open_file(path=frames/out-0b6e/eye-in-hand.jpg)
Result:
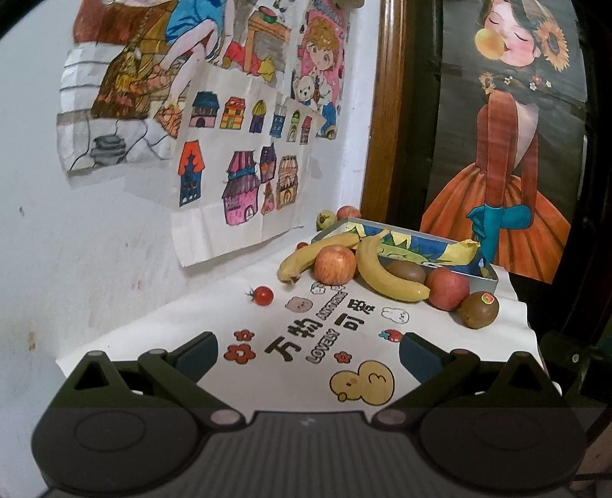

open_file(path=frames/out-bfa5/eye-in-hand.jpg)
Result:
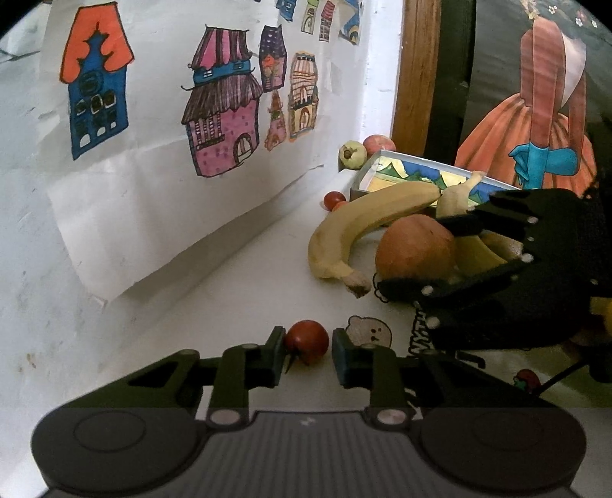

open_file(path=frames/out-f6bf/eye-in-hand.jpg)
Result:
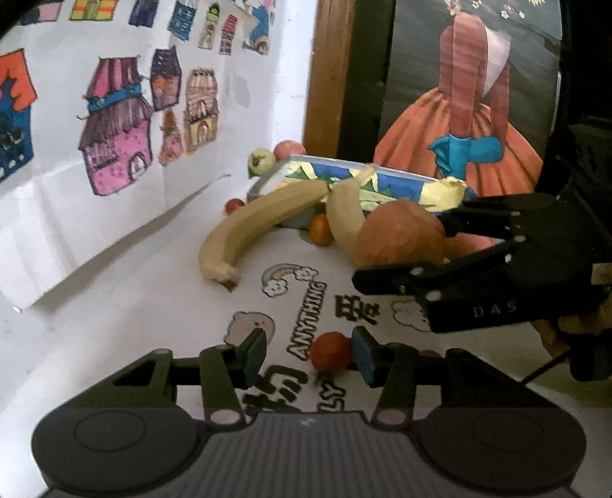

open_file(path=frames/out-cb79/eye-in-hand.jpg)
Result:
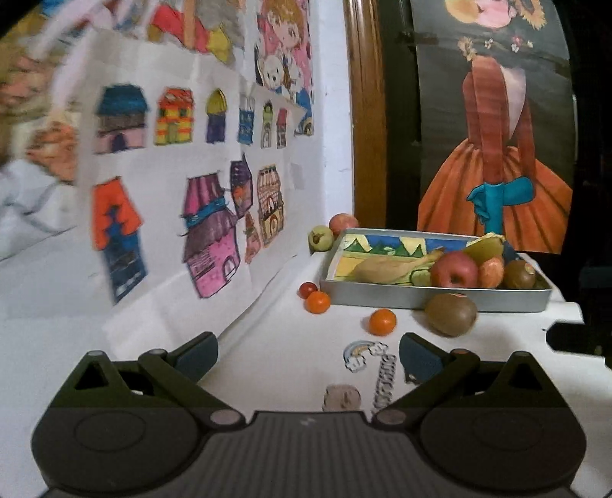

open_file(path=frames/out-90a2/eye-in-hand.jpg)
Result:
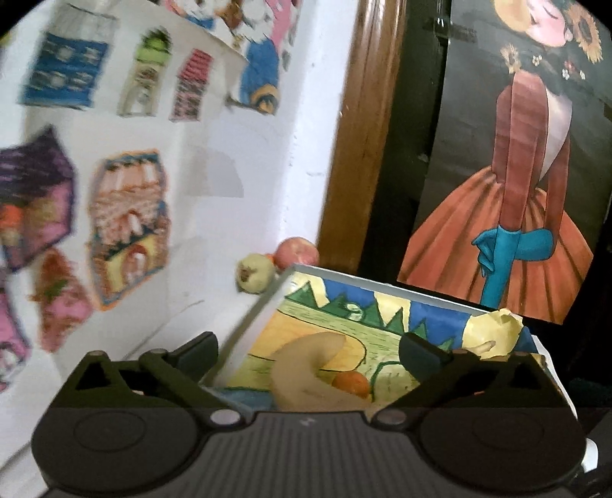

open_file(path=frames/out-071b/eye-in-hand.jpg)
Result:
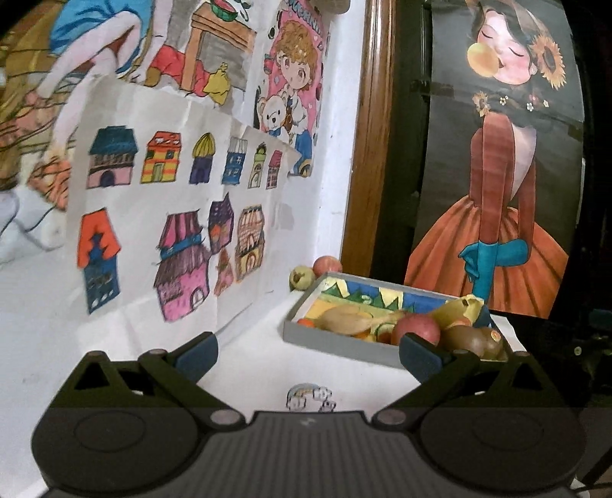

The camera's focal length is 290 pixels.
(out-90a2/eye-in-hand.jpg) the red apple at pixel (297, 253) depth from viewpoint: 0.42 metres
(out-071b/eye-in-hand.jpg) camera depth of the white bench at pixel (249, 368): 0.34 metres
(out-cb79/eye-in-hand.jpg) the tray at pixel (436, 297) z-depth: 0.32 metres
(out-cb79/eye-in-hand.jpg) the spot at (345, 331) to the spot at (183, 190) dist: 0.24 metres
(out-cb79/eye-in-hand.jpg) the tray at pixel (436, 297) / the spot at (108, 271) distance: 0.34 metres
